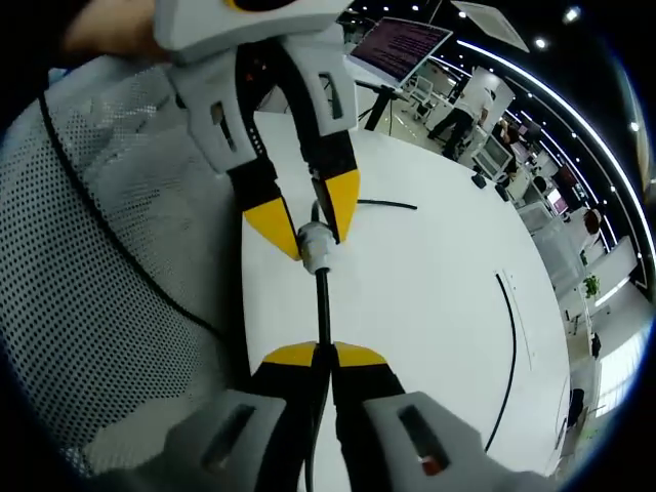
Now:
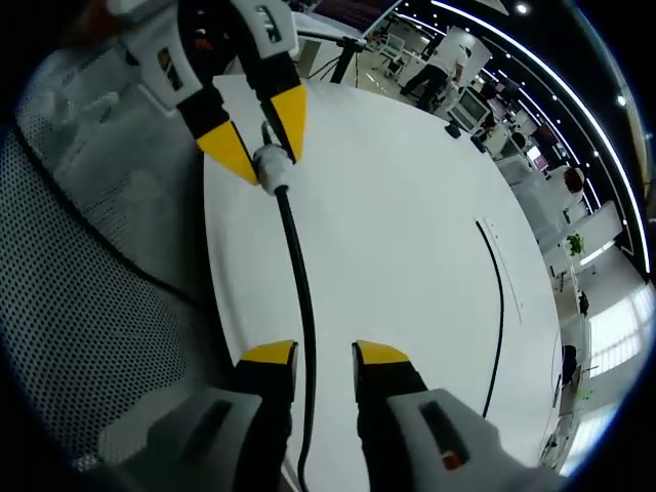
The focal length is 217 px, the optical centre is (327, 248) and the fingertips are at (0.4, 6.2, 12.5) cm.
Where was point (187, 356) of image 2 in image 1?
[200, 375]
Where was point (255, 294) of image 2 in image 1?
[284, 340]
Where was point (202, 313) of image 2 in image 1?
[222, 341]
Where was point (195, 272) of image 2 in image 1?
[224, 308]
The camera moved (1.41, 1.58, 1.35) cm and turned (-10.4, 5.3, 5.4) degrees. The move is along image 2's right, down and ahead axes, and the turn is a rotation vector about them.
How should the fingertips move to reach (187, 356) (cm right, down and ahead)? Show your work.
Same point in image 1: (200, 375)
Lens distortion: too large to triangulate
Depth by eye: about 13.1 cm
Right of the camera: about -11.3 cm
Down from the camera: about 8.7 cm
Offset = (right, down, depth) - fingertips = (-11.3, 8.7, 13.1) - (0.4, 6.2, 12.5) = (-11.7, 2.5, 0.6) cm
If I closed now, would that point be between the fingertips? no
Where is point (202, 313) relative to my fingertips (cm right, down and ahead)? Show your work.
Same point in image 1: (222, 341)
Lens distortion: too large to triangulate
Depth by eye: about 17.3 cm
Right of the camera: about -11.8 cm
Down from the camera: about 6.1 cm
Offset = (right, down, depth) - fingertips = (-11.8, 6.1, 17.3) - (0.4, 6.2, 12.5) = (-12.2, -0.1, 4.8) cm
If I closed now, would that point be between the fingertips? no
